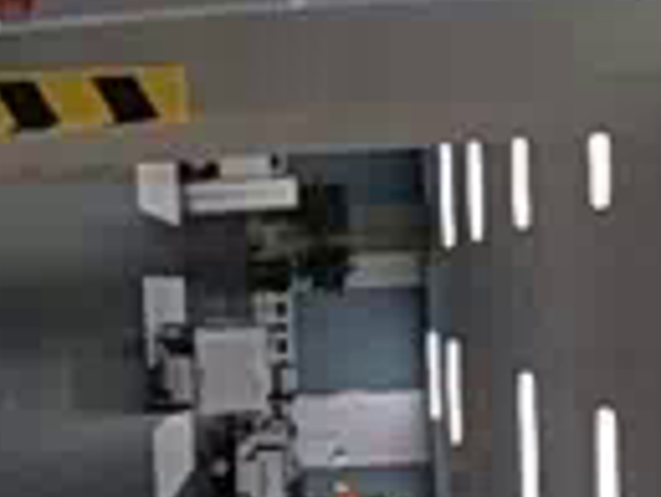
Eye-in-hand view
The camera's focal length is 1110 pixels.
(1) Less than 3 m between the lens and the spot at pixel (596, 12)? Return a boolean.
Solution: true
(2) I want to know how far the spot at pixel (504, 125) is from the camera. Give it in m.
Solution: 2.58 m
(3) Give the depth of the spot at pixel (320, 453) relative to the camera. Give it in m.
Solution: 8.89 m
